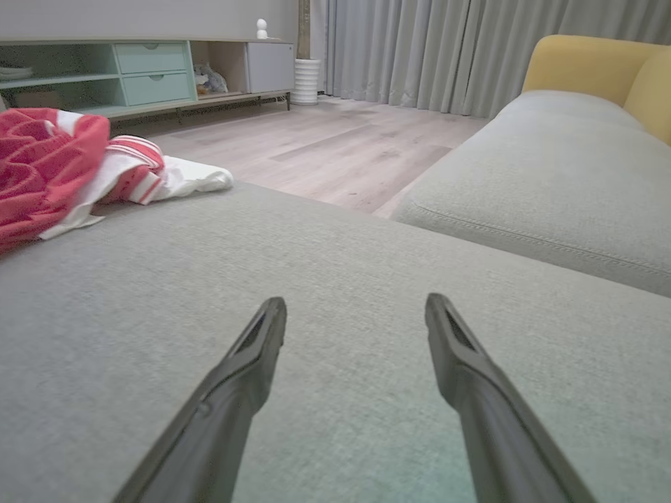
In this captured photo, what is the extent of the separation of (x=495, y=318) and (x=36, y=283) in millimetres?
304

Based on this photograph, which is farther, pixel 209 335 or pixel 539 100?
pixel 539 100

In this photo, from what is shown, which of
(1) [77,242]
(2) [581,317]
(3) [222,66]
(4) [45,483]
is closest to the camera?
(4) [45,483]

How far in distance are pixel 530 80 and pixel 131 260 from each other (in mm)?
2786

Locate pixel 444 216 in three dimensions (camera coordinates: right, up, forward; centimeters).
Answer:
(15.3, 4.8, 48.2)

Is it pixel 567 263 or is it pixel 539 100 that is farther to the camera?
pixel 539 100

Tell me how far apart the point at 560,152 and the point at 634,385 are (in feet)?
2.12

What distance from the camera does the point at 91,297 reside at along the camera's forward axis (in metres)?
0.22

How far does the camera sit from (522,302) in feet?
0.74

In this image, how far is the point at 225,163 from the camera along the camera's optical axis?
5.770ft

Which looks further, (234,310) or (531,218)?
(531,218)

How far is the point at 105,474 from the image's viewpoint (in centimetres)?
12.9

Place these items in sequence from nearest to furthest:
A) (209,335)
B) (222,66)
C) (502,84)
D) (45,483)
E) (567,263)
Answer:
1. (45,483)
2. (209,335)
3. (567,263)
4. (222,66)
5. (502,84)

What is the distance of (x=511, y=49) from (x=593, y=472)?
369.6cm

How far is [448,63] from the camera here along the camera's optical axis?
10.827ft

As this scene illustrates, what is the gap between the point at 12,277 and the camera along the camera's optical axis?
9.48 inches

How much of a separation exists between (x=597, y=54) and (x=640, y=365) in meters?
2.66

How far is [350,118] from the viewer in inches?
114.34

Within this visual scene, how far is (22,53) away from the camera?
67.68 inches

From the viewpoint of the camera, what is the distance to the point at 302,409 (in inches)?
5.96

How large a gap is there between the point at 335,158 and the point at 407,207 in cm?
143.0

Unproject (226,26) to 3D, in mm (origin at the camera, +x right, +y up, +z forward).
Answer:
(-806, 1669, 2703)

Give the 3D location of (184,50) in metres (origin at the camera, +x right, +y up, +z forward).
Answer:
(-0.874, 1.161, 2.102)
